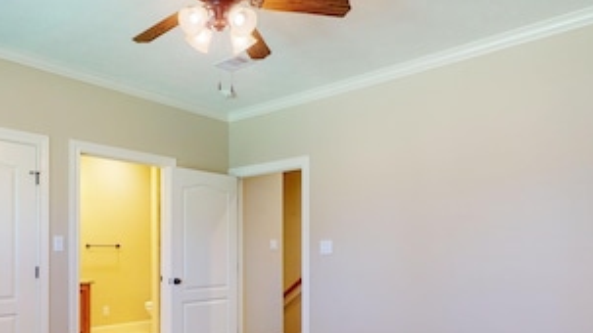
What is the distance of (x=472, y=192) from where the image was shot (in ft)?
12.5

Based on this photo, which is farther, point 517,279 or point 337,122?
point 337,122

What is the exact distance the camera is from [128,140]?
4428 mm

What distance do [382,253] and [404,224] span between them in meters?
0.30

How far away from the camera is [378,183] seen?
4304 mm

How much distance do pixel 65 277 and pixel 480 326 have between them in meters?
3.18

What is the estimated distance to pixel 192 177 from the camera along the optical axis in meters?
4.89

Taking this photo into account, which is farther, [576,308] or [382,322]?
[382,322]

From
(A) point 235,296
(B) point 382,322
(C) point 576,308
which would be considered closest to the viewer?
(C) point 576,308

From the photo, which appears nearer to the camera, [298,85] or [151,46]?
[151,46]

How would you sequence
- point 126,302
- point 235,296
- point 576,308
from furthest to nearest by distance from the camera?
point 126,302 > point 235,296 > point 576,308

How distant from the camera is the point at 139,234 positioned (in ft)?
23.7

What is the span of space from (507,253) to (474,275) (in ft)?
0.89

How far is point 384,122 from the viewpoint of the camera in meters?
4.34

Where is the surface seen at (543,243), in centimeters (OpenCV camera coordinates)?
(160, 54, 346)

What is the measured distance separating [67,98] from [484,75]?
10.5 feet

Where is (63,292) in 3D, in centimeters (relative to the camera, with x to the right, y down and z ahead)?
(-188, 102, 373)

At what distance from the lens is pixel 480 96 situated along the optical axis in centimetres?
388

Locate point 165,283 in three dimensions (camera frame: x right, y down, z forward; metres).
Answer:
(-1.27, 1.13, 4.60)

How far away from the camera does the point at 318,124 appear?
15.6ft

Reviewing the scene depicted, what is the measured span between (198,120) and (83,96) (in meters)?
1.29

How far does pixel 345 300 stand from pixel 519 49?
2.30 meters

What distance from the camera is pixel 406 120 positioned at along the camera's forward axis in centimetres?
423
